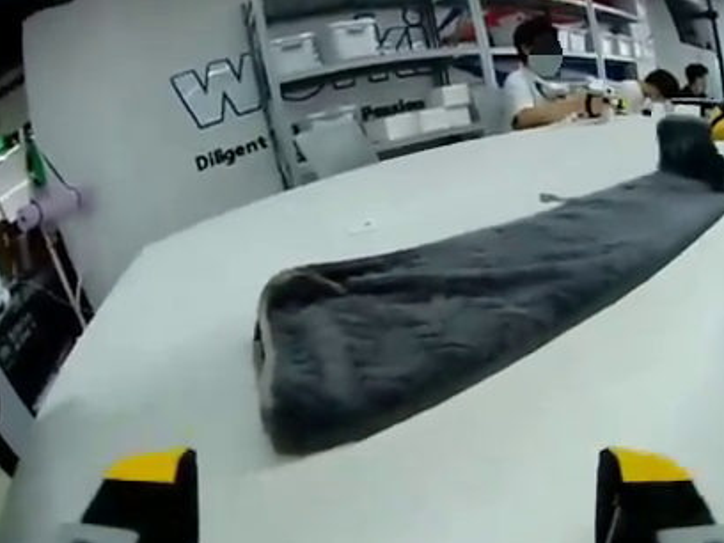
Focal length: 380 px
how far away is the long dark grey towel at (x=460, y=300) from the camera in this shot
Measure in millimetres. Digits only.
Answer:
270
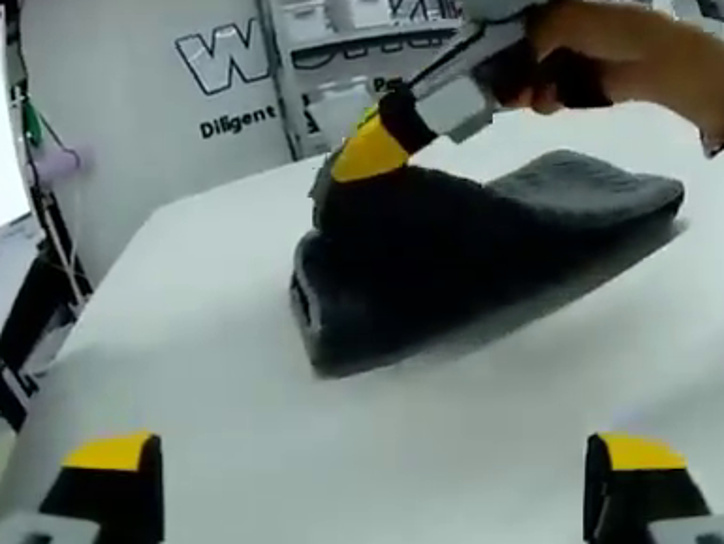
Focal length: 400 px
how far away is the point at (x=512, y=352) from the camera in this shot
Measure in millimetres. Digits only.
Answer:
229
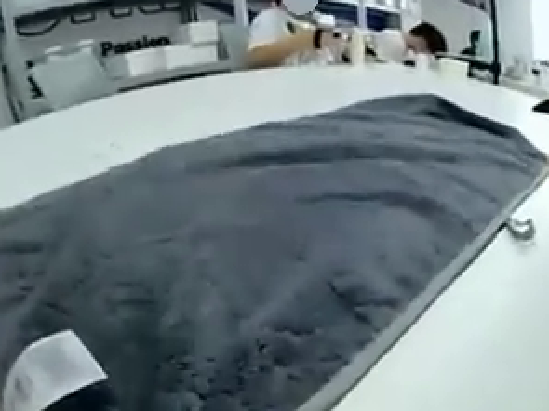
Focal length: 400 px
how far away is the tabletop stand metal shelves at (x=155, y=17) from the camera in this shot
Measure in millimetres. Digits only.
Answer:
2527
